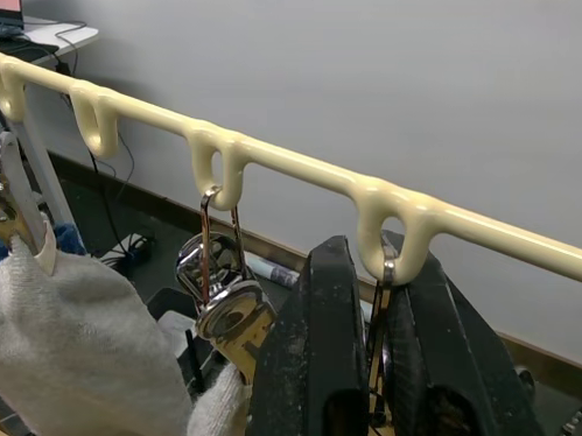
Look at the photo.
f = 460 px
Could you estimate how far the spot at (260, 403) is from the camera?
6 centimetres, roughly.

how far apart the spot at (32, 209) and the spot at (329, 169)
Somewhere around 12 centimetres.

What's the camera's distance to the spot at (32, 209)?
I'd say 16 centimetres.

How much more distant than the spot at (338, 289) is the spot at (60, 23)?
The spot at (60, 23) is 97 centimetres farther back.

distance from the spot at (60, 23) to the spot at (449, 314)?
Looks like 121 centimetres.

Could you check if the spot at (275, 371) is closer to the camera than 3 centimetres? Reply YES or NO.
NO

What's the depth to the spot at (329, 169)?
Close to 8 centimetres.

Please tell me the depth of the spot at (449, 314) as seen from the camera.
Looks like 7 centimetres.

